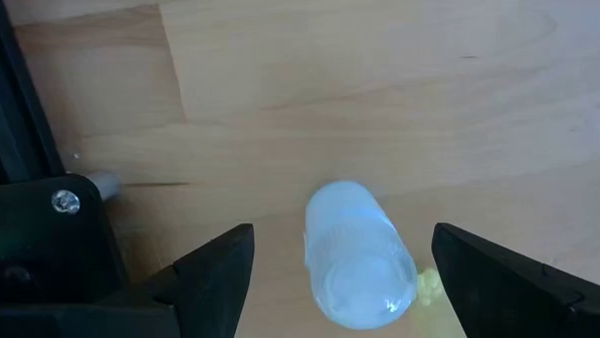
How far apart are the jaw tips and the smooth white cylindrical bottle located at <354, 252>, in millimetres? A rough figure will do.

15 millimeters

